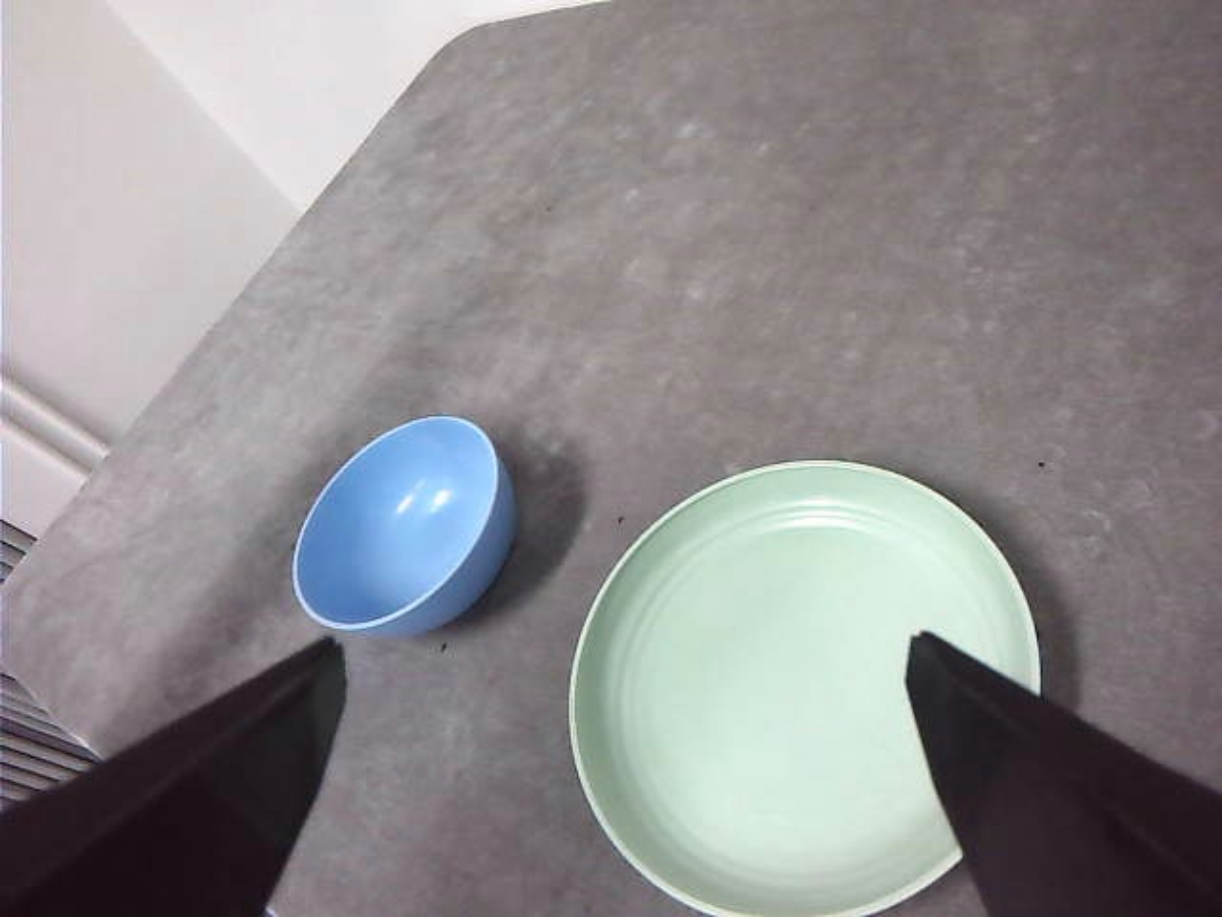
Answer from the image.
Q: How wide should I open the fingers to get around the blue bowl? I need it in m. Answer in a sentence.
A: The width across the blue bowl works out to 0.131 m.
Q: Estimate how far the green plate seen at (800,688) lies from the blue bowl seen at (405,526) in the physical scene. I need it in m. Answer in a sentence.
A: The estimated distance from the green plate to the blue bowl is 0.274 m.
